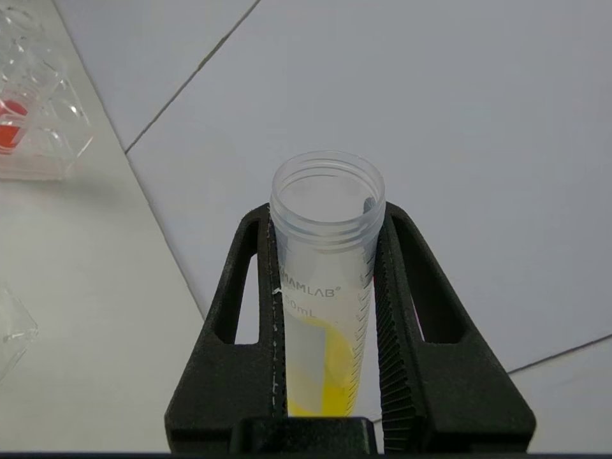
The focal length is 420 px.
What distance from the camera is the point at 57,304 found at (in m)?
0.34

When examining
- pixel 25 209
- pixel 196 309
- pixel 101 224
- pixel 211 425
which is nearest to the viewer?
pixel 211 425

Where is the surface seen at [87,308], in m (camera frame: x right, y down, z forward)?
(-0.194, 0.070, 0.358)

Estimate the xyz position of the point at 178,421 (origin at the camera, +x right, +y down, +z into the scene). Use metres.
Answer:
(-0.021, 0.032, 0.068)

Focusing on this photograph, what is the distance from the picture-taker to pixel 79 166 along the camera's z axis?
0.44m

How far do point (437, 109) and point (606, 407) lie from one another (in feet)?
0.81

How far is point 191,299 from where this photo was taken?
46.2 cm

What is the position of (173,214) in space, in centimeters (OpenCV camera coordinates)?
(-15.5, -1.7, 48.0)

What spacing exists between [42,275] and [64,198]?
9.3 cm

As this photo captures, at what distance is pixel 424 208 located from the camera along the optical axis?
0.35 metres

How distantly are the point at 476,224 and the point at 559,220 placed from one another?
0.180 ft

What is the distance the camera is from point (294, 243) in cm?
11.0

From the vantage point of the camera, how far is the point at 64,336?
0.33 meters

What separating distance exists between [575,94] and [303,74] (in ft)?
0.71

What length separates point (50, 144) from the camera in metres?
0.36

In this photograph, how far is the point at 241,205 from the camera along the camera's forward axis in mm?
433

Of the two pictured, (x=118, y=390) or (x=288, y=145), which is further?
(x=288, y=145)

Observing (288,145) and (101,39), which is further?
(101,39)

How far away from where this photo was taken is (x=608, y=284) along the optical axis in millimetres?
291

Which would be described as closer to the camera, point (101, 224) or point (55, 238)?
point (55, 238)

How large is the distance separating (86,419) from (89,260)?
0.14 metres

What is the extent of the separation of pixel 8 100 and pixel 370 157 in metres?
0.30

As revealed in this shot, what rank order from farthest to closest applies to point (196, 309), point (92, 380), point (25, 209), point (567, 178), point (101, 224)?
1. point (196, 309)
2. point (101, 224)
3. point (25, 209)
4. point (92, 380)
5. point (567, 178)
